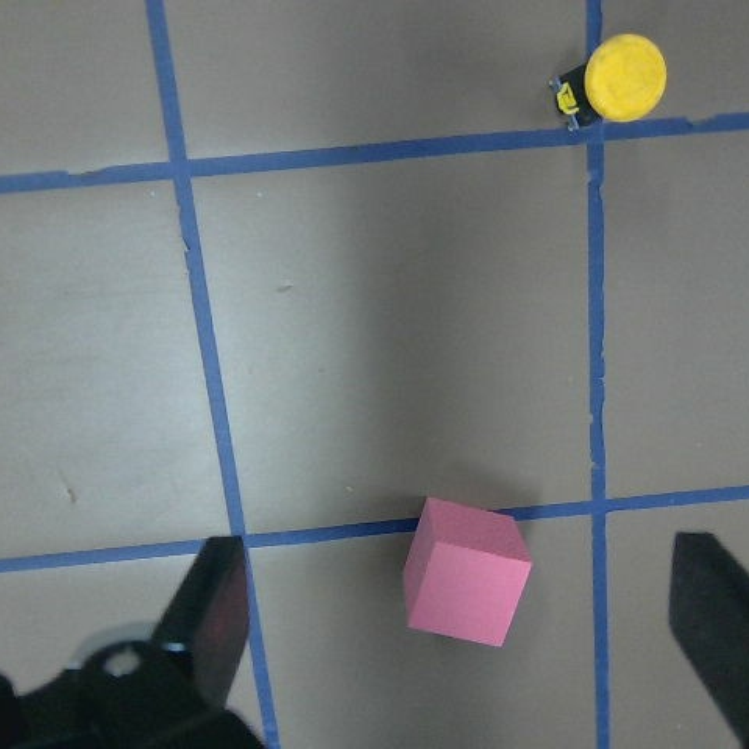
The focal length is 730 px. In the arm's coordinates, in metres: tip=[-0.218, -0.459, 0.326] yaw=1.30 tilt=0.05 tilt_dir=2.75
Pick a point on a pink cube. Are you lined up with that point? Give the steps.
Pink cube: at (467, 568)
Where the gripper would land: (432, 358)
Gap right in the picture ≈ 0.019 m
Gap up in the picture ≈ -0.116 m
Picture right, in the arm's axes = (cos(yaw), sin(yaw)) = (cos(1.30), sin(1.30)) = (0.267, 0.964)
Picture up, in the arm's axes = (-sin(yaw), cos(yaw)) = (-0.964, 0.267)
Move = gap right × picture right + gap up × picture up = 0.019 × (0.267, 0.964) + (-0.116) × (-0.964, 0.267) = (0.117, -0.013) m
New position = tip + move = (-0.218, -0.459) + (0.117, -0.013) = (-0.101, -0.472) m
Distance to move = √(0.117² + (-0.013)²) = 0.118 m
Lined up (within 0.02 m)? 0.118 ≥ 0.02, so no
